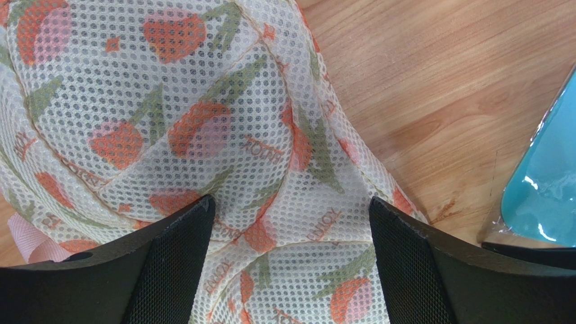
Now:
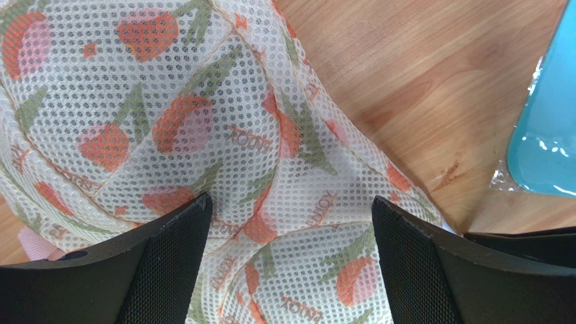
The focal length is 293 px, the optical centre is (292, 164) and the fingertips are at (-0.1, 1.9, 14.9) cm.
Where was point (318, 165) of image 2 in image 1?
[326, 182]
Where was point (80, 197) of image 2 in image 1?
[84, 191]
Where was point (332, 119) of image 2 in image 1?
[346, 138]
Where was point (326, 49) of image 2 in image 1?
[343, 77]
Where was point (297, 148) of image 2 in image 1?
[307, 163]
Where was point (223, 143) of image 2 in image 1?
[237, 152]
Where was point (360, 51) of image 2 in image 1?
[376, 83]
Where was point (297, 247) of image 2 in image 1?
[295, 261]
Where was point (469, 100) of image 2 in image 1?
[473, 142]
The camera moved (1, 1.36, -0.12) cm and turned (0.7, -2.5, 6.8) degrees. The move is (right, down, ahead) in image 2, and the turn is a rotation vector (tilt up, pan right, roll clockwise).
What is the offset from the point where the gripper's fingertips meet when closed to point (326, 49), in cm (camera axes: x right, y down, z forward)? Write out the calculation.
Same point in image 1: (343, 77)
Lens distortion: small
Without the rotation = (343, 77) rotated by (-0.7, 2.5, -6.8) degrees = (345, 74)
Shift in y = 74 - 49 = 25 px
Pixels from centre = 74 - 164 = -90 px
Depth = (focal length * move down - pixels from centre * move ahead) / shift = (293 * 1.36 - (-90) * (-0.12)) / 25 = (398.48 - 10.8) / 25 = 387.68 / 25 = 15.5 cm
Right of the camera = (x - centre x) * depth / focal length = (326 - 292) * 15.5 / 293 = 1.8 cm
Down from the camera = (y - centre y) * depth / focal length = (49 - 164) * 15.5 / 293 = -6.1 cm
From the fingertips = (right, down, depth) - fingertips = (1.8, -6.1, 15.5) - (-0.1, 1.9, 14.9) = (1.9, -8.0, 0.6) cm
Between the fingers? no
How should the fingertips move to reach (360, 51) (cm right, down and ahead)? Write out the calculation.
Same point in image 1: (376, 83)
Lens distortion: small
Without the rotation = (376, 83) rotated by (-0.7, 2.5, -6.8) degrees = (380, 76)
Shift in y = 76 - 51 = 25 px
Pixels from centre = 76 - 164 = -88 px
Depth = (focal length * move down - pixels from centre * move ahead) / shift = (293 * 1.36 - (-88) * (-0.12)) / 25 = (398.48 - 10.56) / 25 = 387.92 / 25 = 15.5 cm
Right of the camera = (x - centre x) * depth / focal length = (360 - 292) * 15.5 / 293 = 3.6 cm
Down from the camera = (y - centre y) * depth / focal length = (51 - 164) * 15.5 / 293 = -6.0 cm
From the fingertips = (right, down, depth) - fingertips = (3.6, -6.0, 15.5) - (-0.1, 1.9, 14.9) = (3.7, -7.9, 0.6) cm
Between the fingers? no
